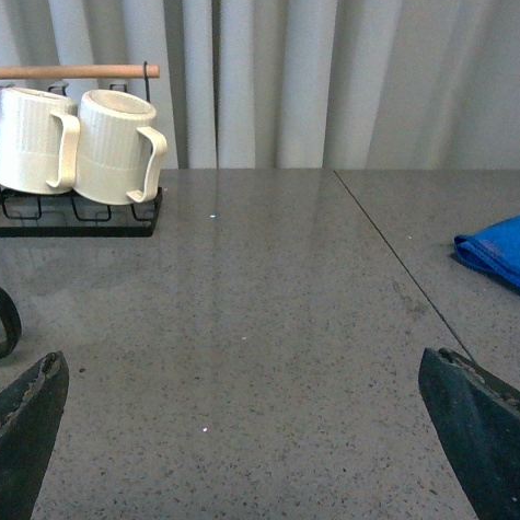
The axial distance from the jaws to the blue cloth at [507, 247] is 0.28 m.
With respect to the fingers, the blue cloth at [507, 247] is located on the right.
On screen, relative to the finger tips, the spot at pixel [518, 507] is lower.
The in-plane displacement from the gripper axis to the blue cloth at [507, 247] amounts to 0.28 m right and 0.12 m down.
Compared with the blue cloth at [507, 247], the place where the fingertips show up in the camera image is lower.
